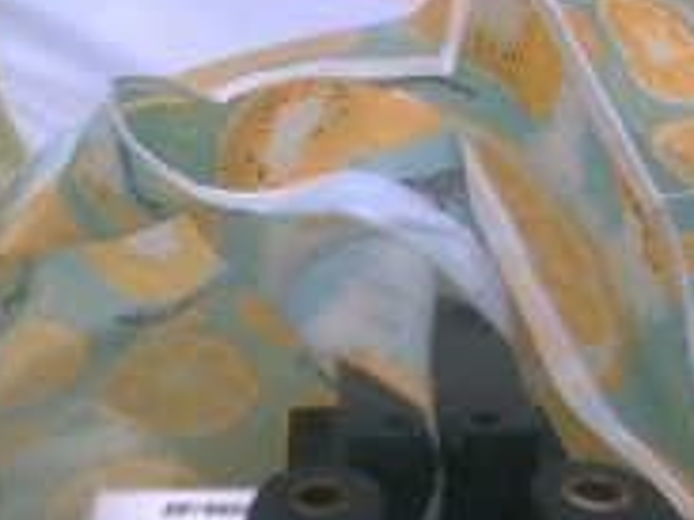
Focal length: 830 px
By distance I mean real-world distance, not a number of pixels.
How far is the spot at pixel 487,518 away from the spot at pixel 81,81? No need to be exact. The Euclidean distance from the spot at pixel 487,518 to the spot at pixel 81,81 measures 0.37 meters.
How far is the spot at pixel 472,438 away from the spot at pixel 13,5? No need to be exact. The Euclidean distance from the spot at pixel 472,438 to the spot at pixel 13,5 measures 0.46 meters.
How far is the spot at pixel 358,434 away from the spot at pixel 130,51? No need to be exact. The Euclidean distance from the spot at pixel 358,434 to the spot at pixel 130,51 measures 0.37 meters.
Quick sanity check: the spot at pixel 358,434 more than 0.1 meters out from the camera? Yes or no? no
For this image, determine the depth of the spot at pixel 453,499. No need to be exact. Seen from the camera, the spot at pixel 453,499 lies at a depth of 0.08 meters.
